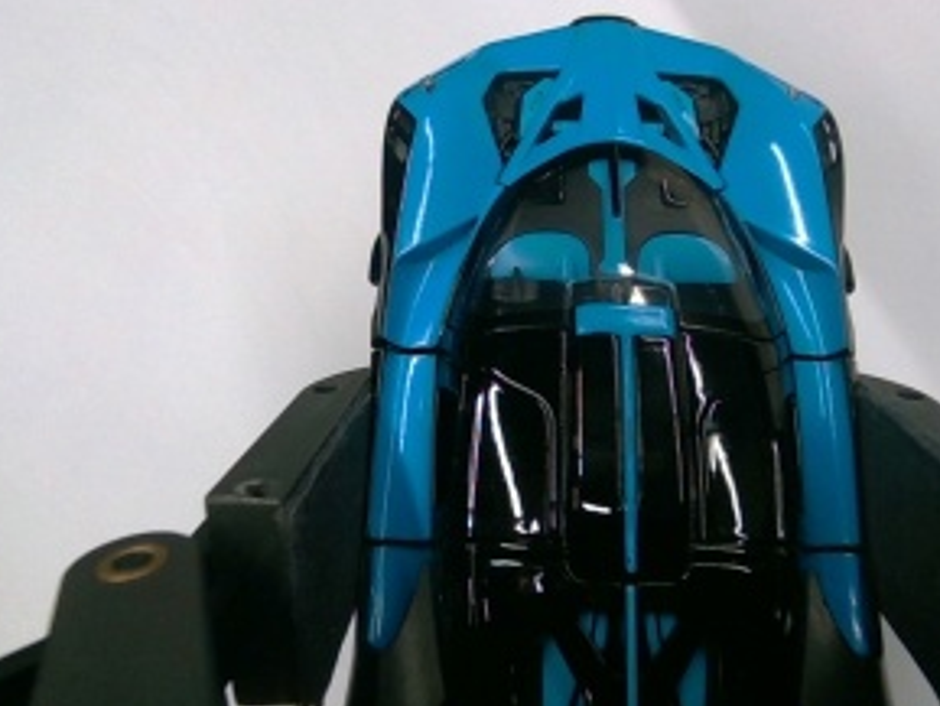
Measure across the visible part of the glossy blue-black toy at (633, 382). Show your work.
Actual span ~ 5.5 cm
Opposite edges: (375, 382), (850, 382)
Apparent span = 850 - 375 = 475 px
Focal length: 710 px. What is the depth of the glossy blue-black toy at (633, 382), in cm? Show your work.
Depth = focal length * actual span / apparent span = 710 * 5.5 / 475 = 8.2 cm
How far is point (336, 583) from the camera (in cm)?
7.3
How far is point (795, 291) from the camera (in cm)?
8.3
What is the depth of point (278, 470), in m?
0.066
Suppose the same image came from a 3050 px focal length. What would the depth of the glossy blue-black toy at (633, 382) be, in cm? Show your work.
Depth = focal length * actual span / apparent span = 3050 * 5.5 / 475 = 35.3 cm
